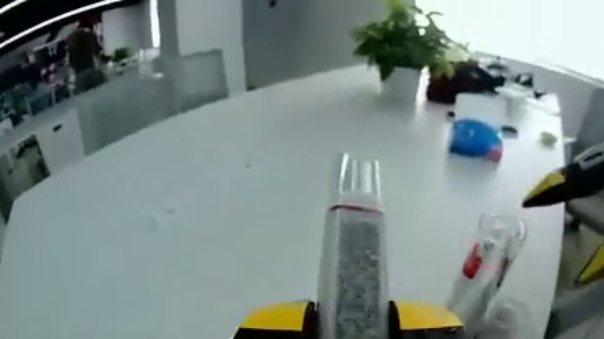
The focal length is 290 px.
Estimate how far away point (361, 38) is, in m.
0.93
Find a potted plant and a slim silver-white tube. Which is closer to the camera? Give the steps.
Potted plant: at (400, 40), depth ~ 85.3 cm
Slim silver-white tube: at (352, 266), depth ~ 11.7 cm
Depths: 11.7 < 85.3
Closer to the camera: slim silver-white tube
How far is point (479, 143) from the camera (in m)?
0.61
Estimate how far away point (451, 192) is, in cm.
50.9
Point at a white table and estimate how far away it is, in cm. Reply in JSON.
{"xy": [190, 213], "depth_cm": 45.9}
